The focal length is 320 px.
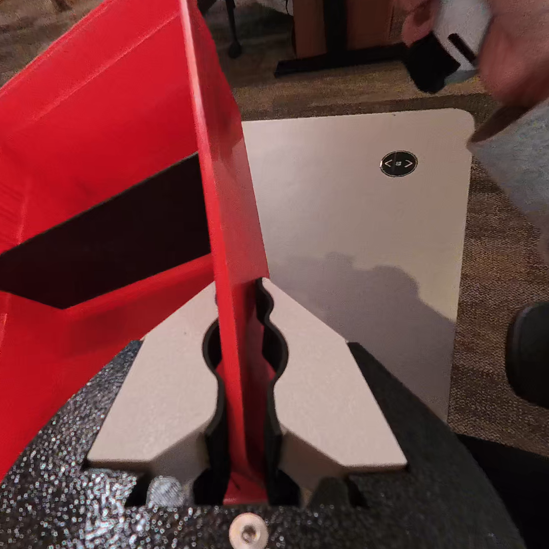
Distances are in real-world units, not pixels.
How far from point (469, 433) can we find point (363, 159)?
28.85 inches

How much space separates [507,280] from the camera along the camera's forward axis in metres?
0.938

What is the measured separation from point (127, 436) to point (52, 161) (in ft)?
0.998

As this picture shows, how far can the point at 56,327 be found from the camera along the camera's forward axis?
0.790 feet

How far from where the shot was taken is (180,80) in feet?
0.825

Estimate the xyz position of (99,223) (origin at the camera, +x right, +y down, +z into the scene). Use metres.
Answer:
(-0.104, -0.029, 0.184)

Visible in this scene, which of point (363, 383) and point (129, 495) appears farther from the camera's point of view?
point (363, 383)

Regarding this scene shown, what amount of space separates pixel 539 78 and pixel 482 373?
2.806 ft

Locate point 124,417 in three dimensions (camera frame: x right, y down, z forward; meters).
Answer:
(-0.034, 0.032, 0.066)

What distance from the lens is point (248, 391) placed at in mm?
97

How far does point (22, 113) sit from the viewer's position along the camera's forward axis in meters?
0.252

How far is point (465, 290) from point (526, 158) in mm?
895

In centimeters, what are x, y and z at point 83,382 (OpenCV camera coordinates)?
(-14.3, 8.1, 21.9)

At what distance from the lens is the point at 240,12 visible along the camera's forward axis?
2028 millimetres

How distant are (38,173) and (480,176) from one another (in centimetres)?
121.8

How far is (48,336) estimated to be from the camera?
234 mm

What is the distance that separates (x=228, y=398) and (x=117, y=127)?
0.864 feet

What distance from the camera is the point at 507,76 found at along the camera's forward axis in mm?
161

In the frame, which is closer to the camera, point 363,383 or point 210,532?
point 210,532

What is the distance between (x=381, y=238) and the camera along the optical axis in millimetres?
320
